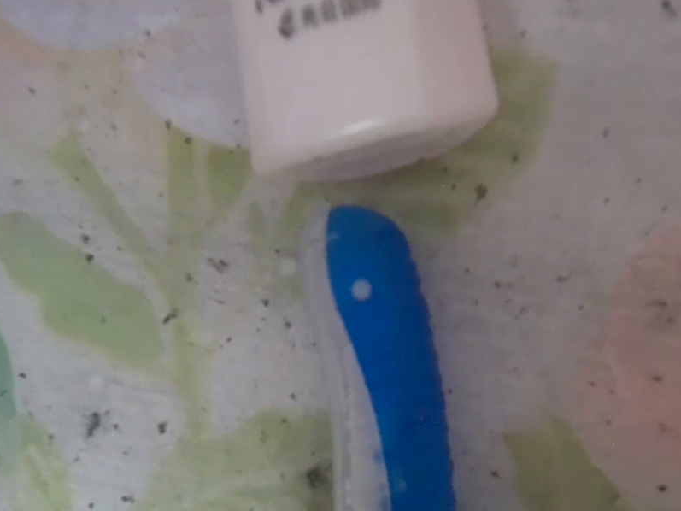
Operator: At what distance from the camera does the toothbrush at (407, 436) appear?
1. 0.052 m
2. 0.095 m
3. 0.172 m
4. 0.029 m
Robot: 2
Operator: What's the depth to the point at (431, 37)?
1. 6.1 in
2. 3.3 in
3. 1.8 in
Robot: 2
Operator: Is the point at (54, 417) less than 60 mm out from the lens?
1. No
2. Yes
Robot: 1
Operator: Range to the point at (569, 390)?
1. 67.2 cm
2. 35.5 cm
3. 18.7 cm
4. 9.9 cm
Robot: 4
